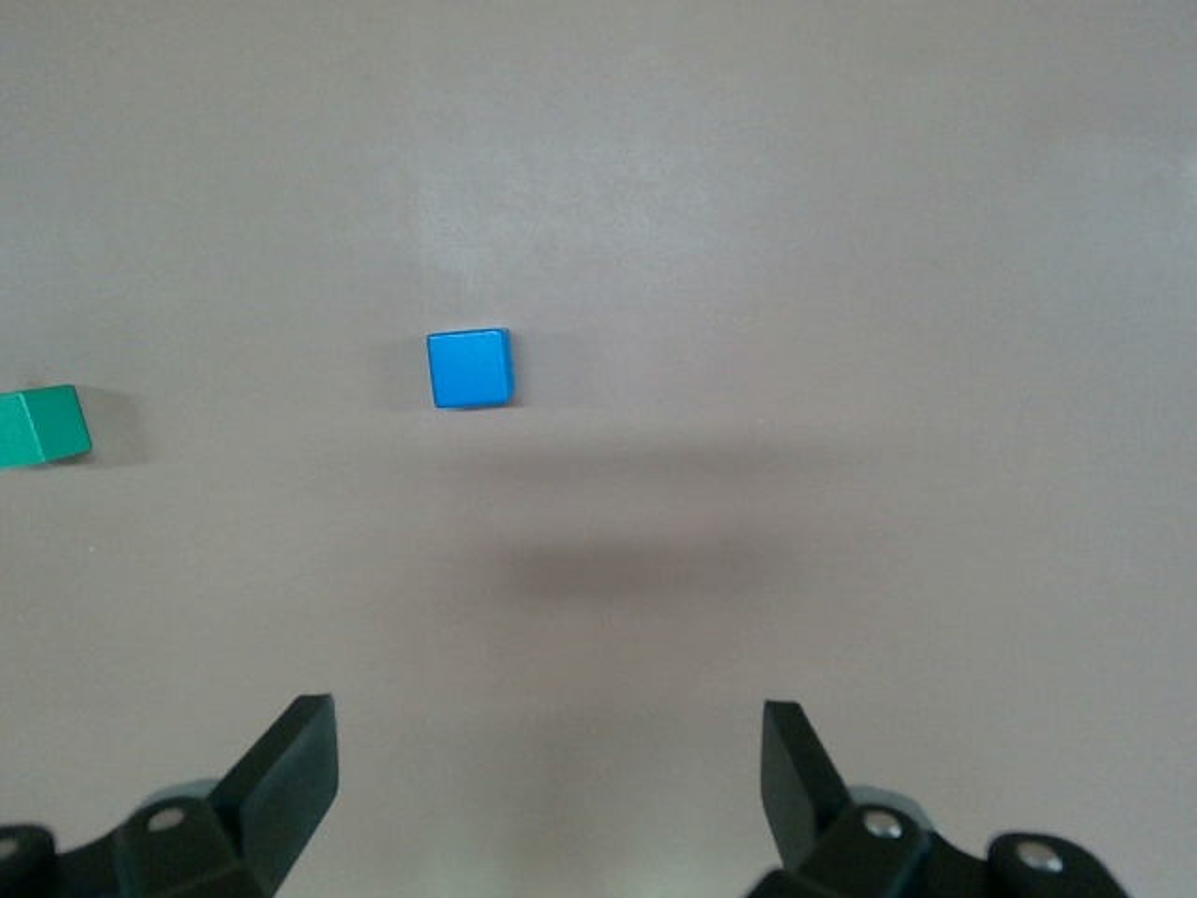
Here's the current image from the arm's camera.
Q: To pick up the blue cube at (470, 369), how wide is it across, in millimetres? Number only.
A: 55
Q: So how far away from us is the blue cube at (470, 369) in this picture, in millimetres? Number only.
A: 488
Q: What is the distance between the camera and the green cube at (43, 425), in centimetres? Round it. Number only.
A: 50
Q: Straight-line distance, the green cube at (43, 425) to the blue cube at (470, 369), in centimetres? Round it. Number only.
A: 30
